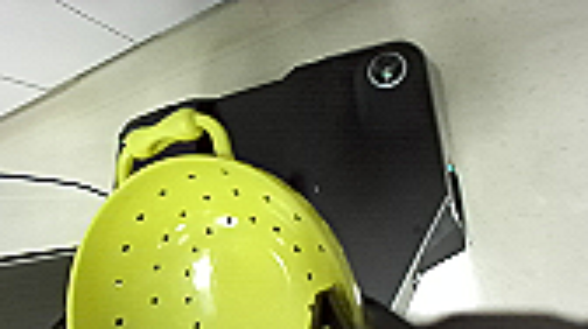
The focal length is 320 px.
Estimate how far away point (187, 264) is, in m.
0.157
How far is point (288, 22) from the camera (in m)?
0.858
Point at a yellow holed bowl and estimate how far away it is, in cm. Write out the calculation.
Pixel: (211, 250)
Opposite edges: (85, 241), (334, 241)
Span in the image = 334 - 85 = 249 px
True span ~ 11.1 cm
Distance from the camera = focal length * true span / span in the image = 320 * 11.1 / 249 = 14.3 cm
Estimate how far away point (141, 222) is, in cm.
14.9
